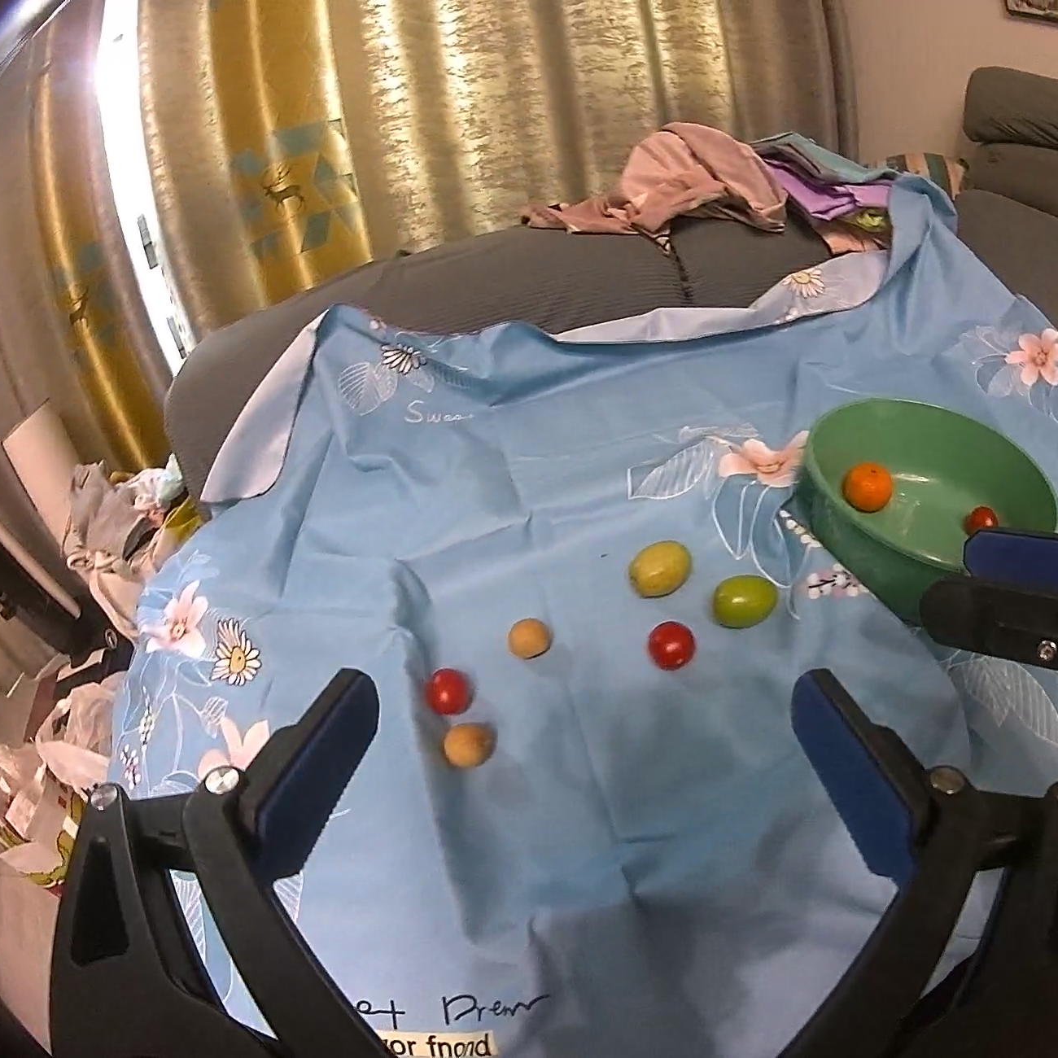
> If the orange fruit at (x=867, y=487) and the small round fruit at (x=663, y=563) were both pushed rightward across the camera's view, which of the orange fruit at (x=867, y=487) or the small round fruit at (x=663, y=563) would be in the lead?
The orange fruit
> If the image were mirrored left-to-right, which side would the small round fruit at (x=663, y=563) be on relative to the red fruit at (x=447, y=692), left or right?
Left
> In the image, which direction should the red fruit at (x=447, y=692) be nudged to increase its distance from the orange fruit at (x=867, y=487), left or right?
Left
